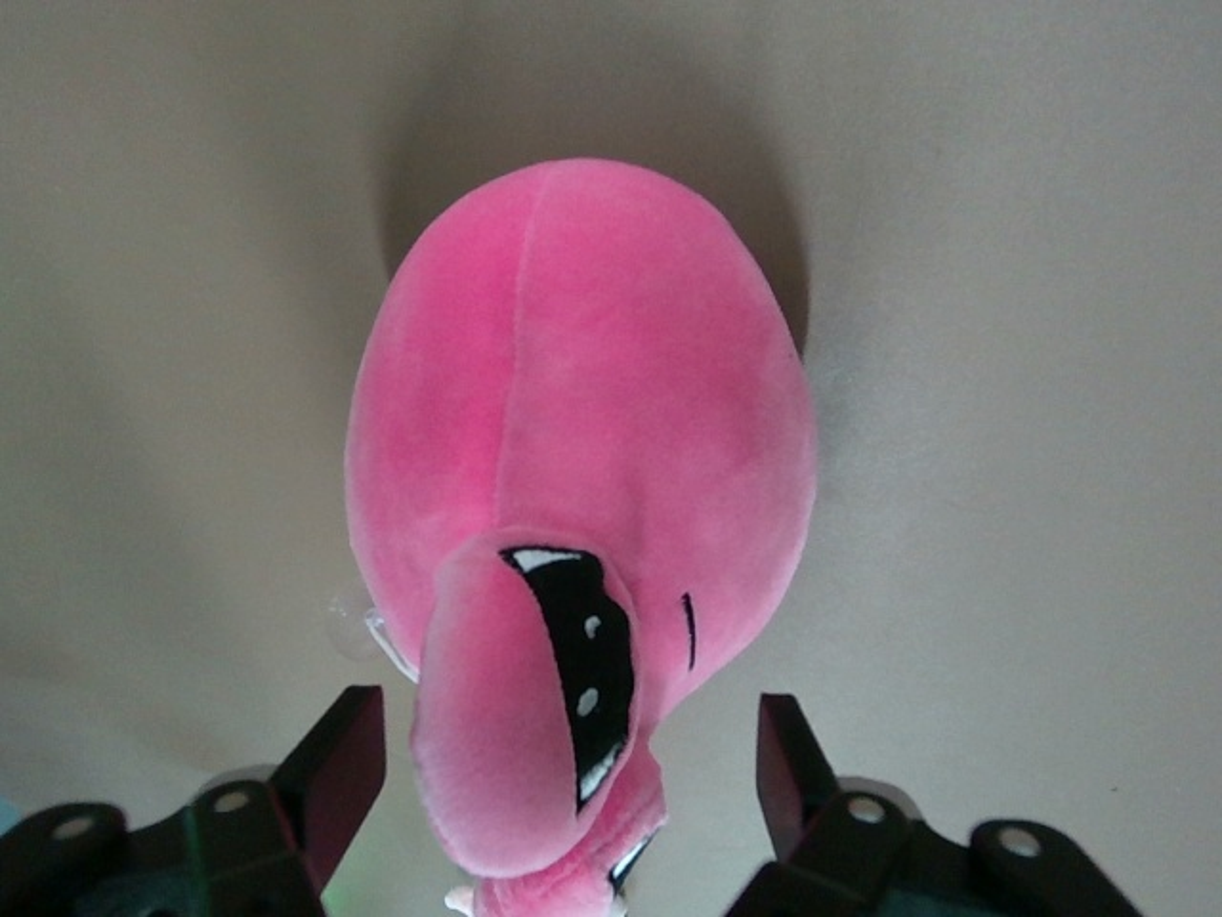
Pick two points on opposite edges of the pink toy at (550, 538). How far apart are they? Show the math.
True span ≈ 12.0 cm
Edge pixels: (352, 538), (802, 538)
Span in pixels = 802 - 352 = 450 px
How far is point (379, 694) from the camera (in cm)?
15.9
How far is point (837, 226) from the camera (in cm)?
22.9
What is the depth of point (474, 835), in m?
0.126
